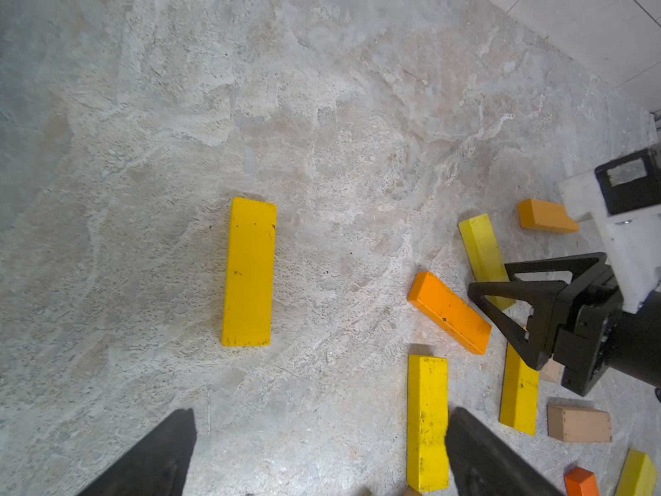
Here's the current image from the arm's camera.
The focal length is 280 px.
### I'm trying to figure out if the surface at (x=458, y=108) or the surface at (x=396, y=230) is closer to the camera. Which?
surface at (x=396, y=230)

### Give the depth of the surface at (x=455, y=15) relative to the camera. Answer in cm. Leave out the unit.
34.7

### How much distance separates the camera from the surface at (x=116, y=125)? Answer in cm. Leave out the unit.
16.8

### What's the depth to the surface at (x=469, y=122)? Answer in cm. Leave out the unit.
31.9

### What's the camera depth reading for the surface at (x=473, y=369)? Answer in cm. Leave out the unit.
25.2

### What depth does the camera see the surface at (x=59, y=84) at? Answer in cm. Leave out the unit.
16.0

